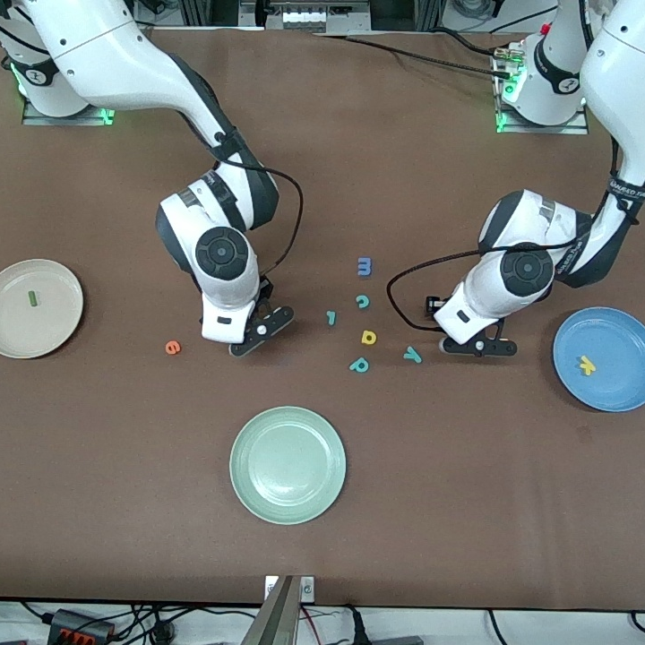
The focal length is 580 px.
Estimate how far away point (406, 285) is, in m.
1.144
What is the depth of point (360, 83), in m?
1.284
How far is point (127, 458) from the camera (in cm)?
103.4
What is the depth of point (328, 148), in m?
1.231
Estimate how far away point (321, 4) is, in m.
2.228
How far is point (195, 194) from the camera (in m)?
0.807
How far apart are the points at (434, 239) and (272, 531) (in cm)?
63.7
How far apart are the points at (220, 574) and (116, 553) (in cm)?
18.1
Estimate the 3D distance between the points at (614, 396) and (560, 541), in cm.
28.3
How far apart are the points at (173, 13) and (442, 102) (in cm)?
139.5
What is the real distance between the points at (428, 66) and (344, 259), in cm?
51.4
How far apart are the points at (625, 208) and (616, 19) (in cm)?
22.9
